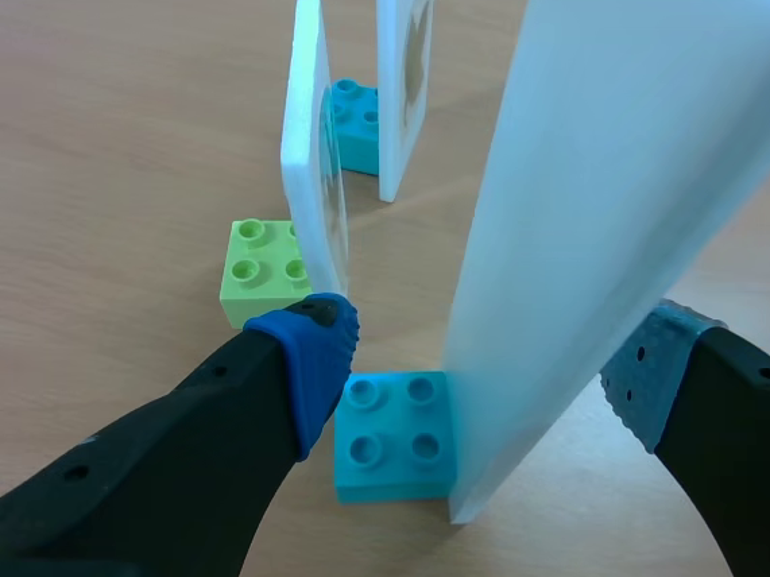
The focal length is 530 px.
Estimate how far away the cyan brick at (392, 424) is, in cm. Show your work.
Actual size ≈ 3.5 cm
Endpoints: (390, 373), (397, 501)
Size in pixels = sqrt((397 - 390)^2 + (501 - 373)^2) = 128 px
Depth = focal length * actual size / size in pixels = 530 * 3.5 / 128 = 14.5 cm
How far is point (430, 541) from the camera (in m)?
0.145
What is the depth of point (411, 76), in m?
0.189
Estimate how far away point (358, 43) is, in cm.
26.0
